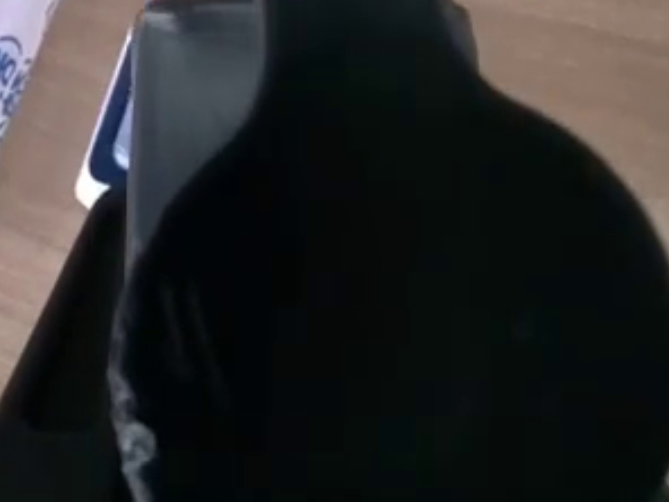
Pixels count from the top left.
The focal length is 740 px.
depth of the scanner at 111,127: 380 millimeters
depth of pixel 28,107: 463 millimeters
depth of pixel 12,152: 457 millimeters
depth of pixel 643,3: 432 millimeters
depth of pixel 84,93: 460 millimeters
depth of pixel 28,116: 462 millimeters
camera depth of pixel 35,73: 469 millimeters
